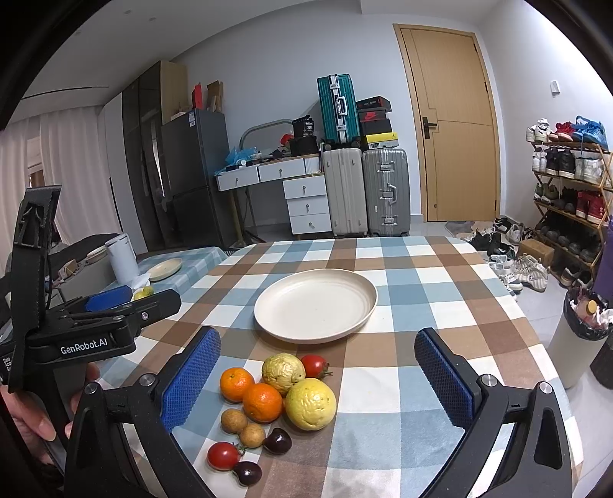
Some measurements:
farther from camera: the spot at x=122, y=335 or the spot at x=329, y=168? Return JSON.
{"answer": "spot at x=329, y=168"}
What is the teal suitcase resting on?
On top of a silver-grey suitcase.
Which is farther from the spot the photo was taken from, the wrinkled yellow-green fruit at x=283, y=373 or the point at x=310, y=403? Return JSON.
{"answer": "wrinkled yellow-green fruit"}
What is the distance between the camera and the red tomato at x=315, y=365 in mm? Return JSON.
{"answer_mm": 252}
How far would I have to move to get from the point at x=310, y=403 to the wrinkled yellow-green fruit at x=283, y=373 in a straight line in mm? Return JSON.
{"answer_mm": 52}
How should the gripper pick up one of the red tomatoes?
Gently, with a light squeeze around its sides.
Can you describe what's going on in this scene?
A gripper with blue-padded jaws is held over a table with a checkered cloth, where a group of fruit-like items sits near an empty pale plate. Behind the table are suitcases, a white desk with drawers, a dark fridge and a closed wooden door. Shoes fill a rack and spread across the floor on the right.
